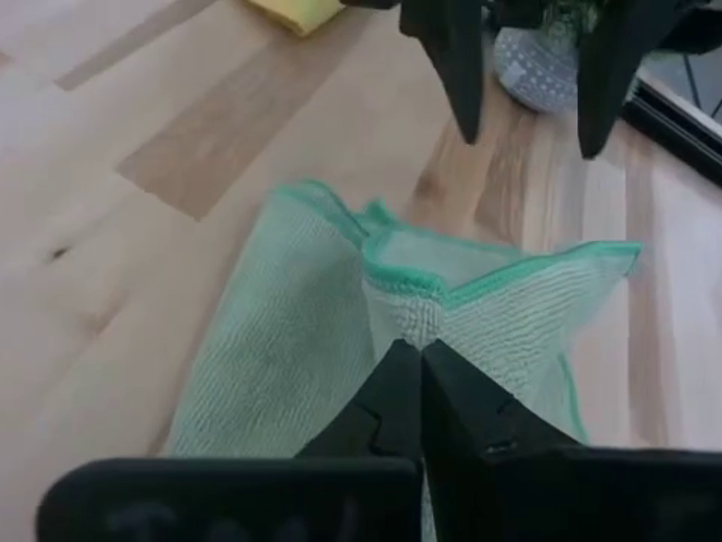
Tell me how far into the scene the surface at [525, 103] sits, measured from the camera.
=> 16.8 inches
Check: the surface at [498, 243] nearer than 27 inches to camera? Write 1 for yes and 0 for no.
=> 1
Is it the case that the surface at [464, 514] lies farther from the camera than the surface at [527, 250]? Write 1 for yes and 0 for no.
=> 0
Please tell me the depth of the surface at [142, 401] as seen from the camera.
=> 7.1 inches
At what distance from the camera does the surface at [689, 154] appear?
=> 20.7 inches
